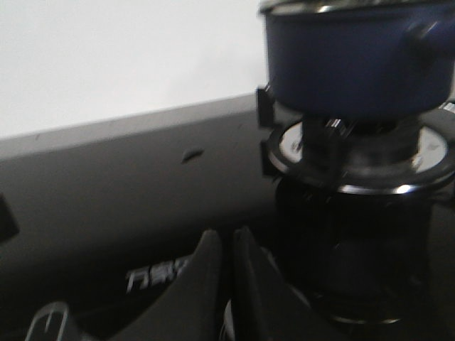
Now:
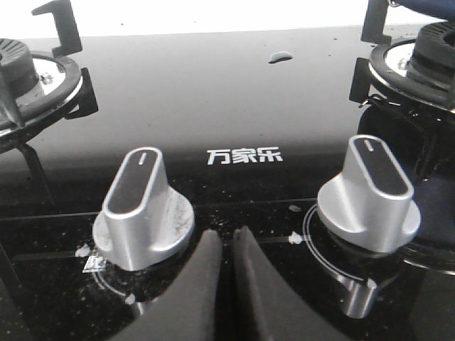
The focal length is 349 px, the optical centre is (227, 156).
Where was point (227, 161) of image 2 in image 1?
[146, 284]
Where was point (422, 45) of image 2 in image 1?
[306, 132]
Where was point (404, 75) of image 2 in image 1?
[298, 158]
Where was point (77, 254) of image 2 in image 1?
out of view
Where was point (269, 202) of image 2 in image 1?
hidden
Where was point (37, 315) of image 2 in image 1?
out of view
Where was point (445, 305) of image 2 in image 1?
out of view
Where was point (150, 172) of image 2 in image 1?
[55, 339]
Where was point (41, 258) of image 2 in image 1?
out of view
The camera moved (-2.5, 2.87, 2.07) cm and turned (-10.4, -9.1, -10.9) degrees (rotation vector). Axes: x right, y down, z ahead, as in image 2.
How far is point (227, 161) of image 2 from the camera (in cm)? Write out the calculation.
In image 1: (146, 284)
Lens distortion: small
Without the rotation = (146, 284) rotated by (10.4, 9.1, 10.9) degrees = (190, 203)
Parallax in y = 203 - 161 = 42 px
Pixels from centre = 203 - 156 = 47 px
Depth = (focal length × move down - pixels from centre × move ahead) / parallax = (349 × 2.87 - 47 × 2.07) / 42 = (1001.63 - 97.29) / 42 = 904.34 / 42 = 21.5 cm
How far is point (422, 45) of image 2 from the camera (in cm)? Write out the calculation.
In image 1: (306, 132)
Lens distortion: small
Without the rotation = (306, 132) rotated by (10.4, 9.1, 10.9) degrees = (380, 86)
Parallax in x = 380 - 422 = -42 px
Pixels from centre = 380 - 227 = 153 px
Depth = (focal length × move right - pixels from centre × move ahead) / parallax = (349 × (-2.5) - 153 × 2.07) / (-42) = (-872.5 - 316.71) / (-42) = -1189.21 / (-42) = 28.3 cm
